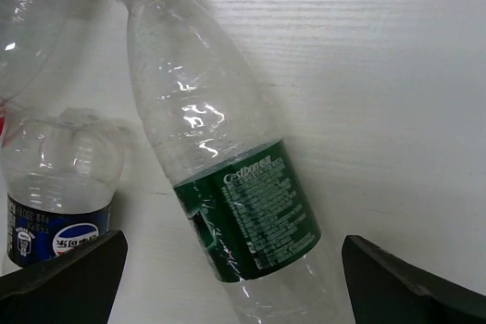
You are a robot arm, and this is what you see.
Should the hand be moved left or right to match up with the bottle located at <61, 163>?
A) left
B) right
Answer: A
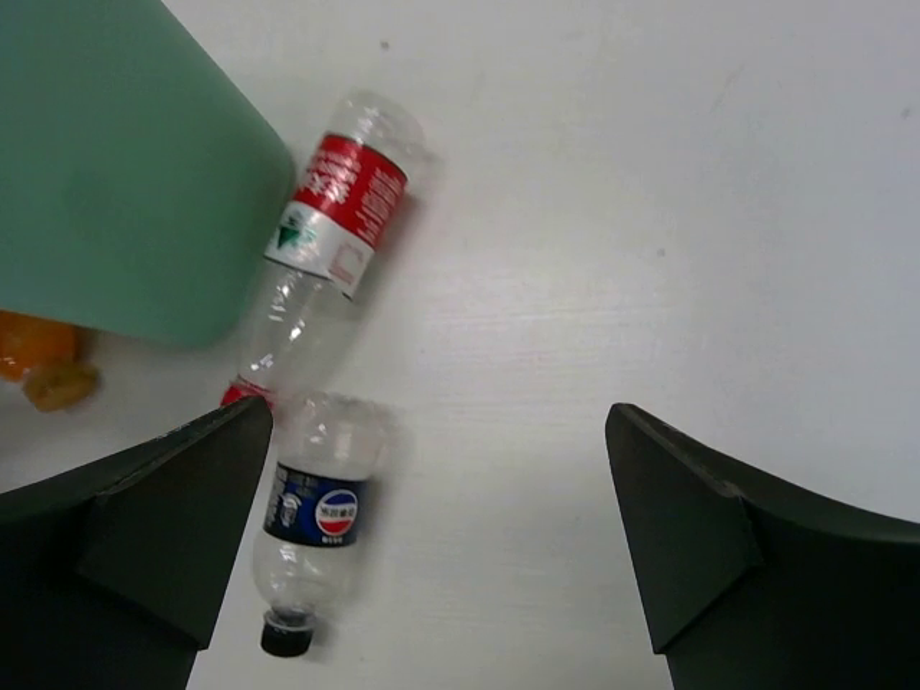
Should the hand be moved left or right to match up with the bottle located at <327, 236>?
A) right
B) left
Answer: B
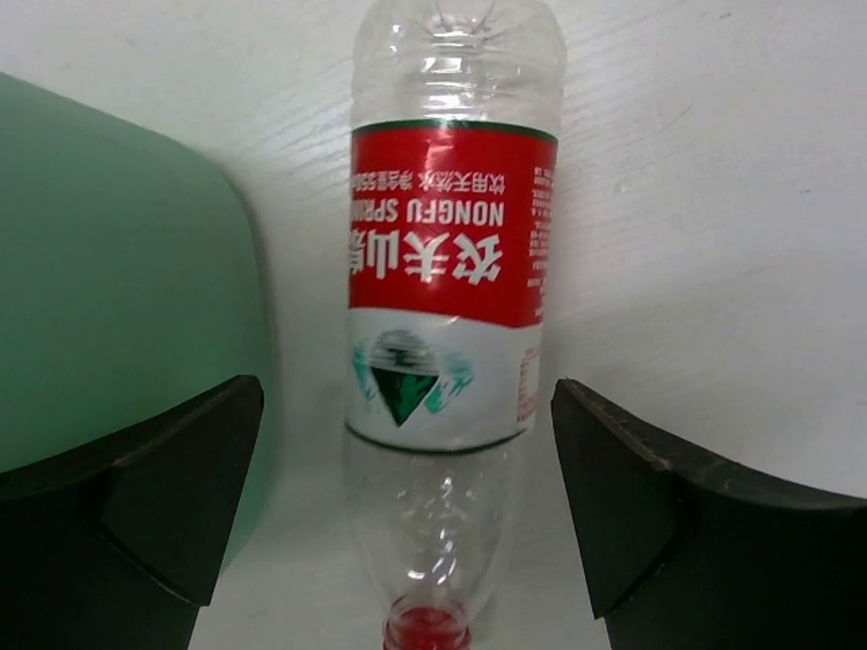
Should the hand be moved left or right to match up with the bottle located at <458, 77>?
A) left
B) right
Answer: B
